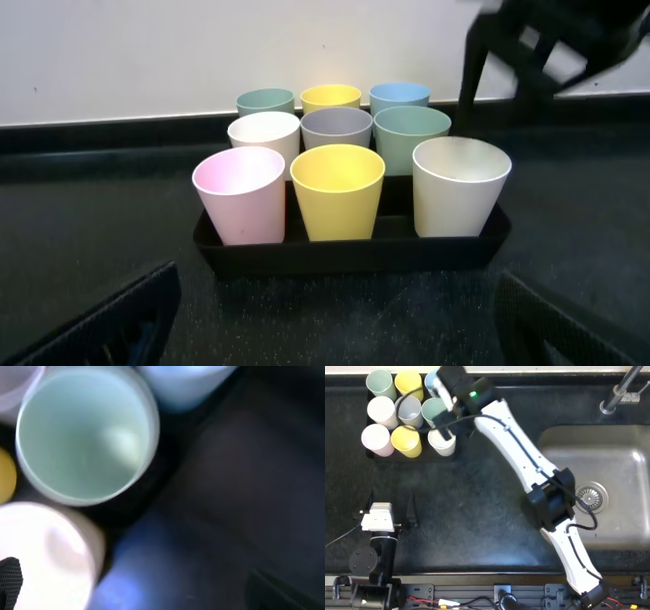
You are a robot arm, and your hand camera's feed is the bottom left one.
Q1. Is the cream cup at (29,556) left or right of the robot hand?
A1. left

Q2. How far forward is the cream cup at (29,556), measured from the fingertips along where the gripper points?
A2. 5.8 centimetres

